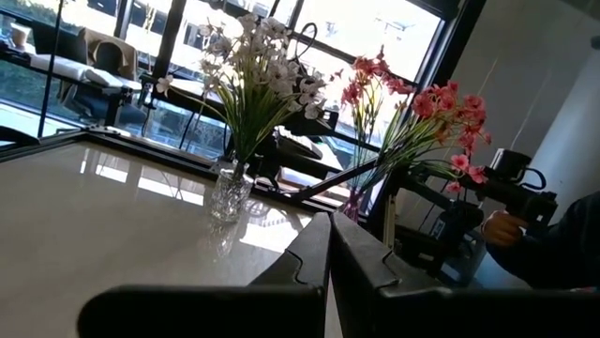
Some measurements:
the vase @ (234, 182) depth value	549 millimeters
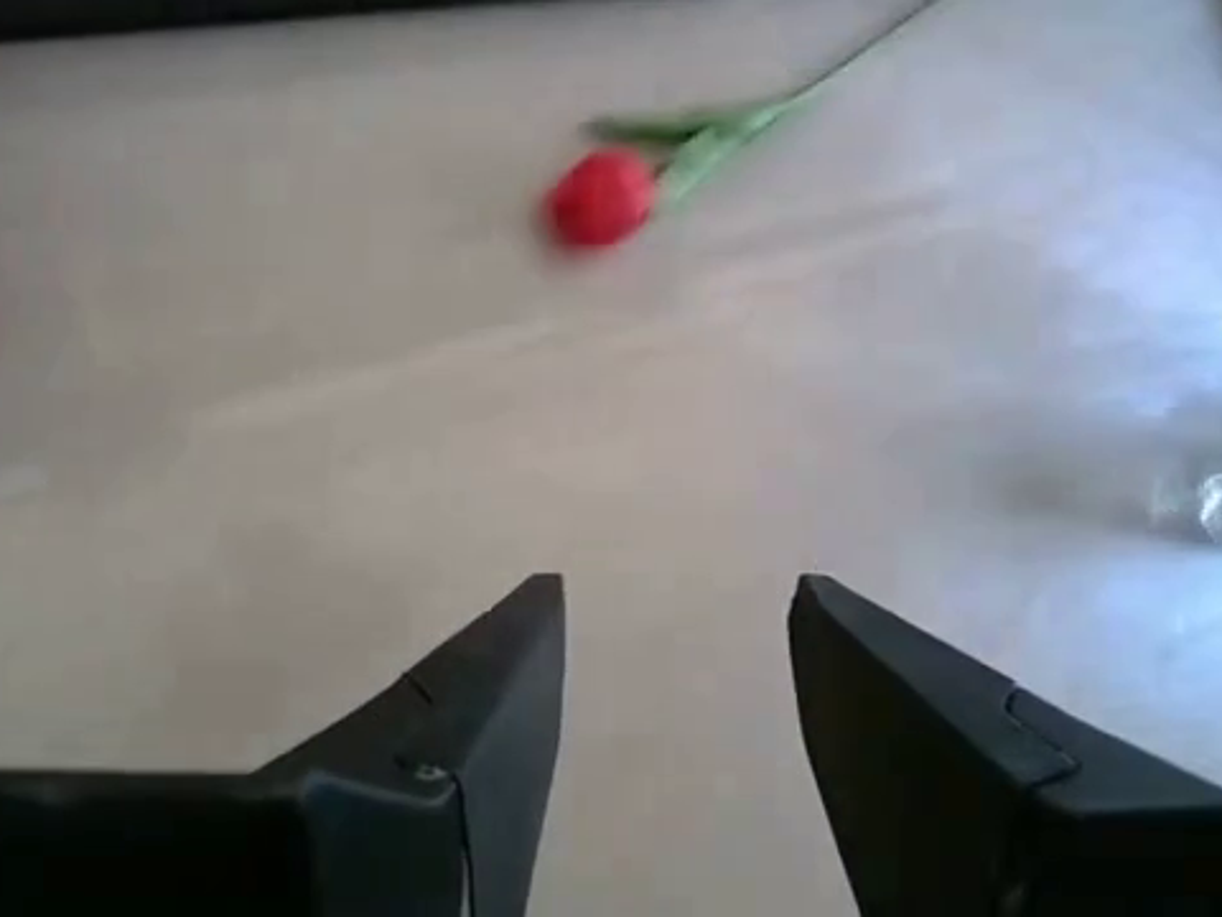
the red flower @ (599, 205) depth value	341 millimeters
